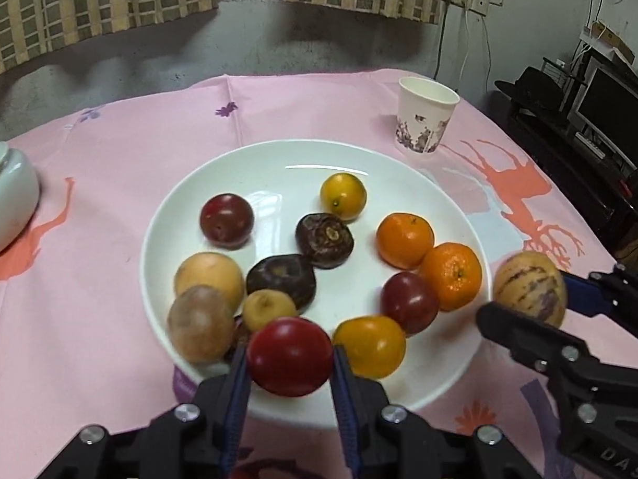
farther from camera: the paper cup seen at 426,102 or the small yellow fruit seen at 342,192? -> paper cup
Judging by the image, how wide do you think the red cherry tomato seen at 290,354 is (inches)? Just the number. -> 1.2
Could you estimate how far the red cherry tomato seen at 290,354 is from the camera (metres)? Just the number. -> 0.104
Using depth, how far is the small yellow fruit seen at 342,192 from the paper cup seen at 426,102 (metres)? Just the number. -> 0.158
